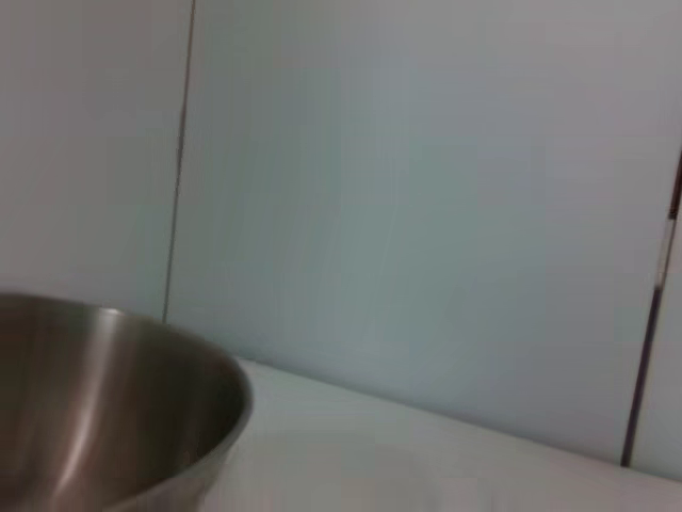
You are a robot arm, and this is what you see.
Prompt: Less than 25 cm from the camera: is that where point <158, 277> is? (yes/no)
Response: no

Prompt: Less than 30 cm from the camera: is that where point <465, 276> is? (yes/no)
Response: no

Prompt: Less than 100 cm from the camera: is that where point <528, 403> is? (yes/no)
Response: yes

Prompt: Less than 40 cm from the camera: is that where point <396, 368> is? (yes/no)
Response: no

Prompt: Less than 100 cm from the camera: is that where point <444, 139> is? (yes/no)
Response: yes

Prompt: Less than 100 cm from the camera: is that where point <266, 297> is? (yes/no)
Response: yes

